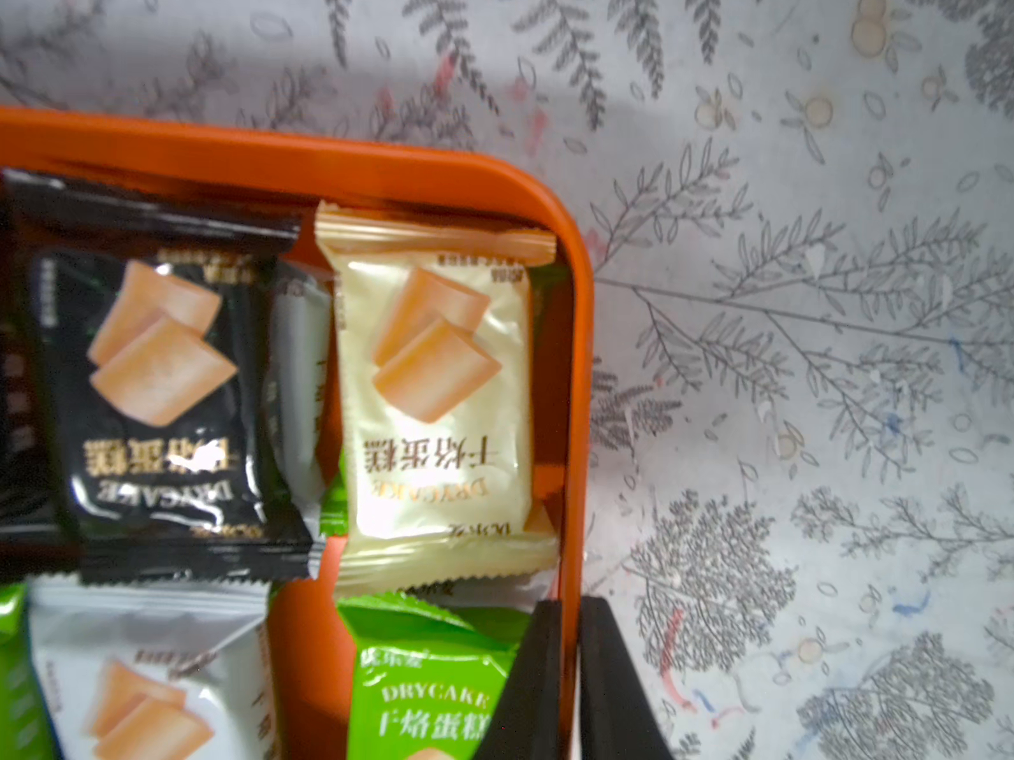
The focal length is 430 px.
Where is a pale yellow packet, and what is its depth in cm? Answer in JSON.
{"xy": [433, 320], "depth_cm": 9.5}
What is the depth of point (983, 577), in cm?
15.4
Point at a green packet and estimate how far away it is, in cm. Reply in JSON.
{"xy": [433, 657], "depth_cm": 10.6}
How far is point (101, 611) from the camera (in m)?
0.10
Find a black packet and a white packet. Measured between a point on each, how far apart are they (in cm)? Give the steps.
Black packet: at (149, 278), depth ≈ 8.9 cm
White packet: at (302, 307), depth ≈ 10.7 cm
Difference in the image plane ≈ 2.1 cm
Depth difference = 10.7 − 8.9 = 1.8 cm
Distance = √(difference in the image plane² + depth difference²) = √(2.1² + 1.8²) = 2.8 cm
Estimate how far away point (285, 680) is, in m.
0.13
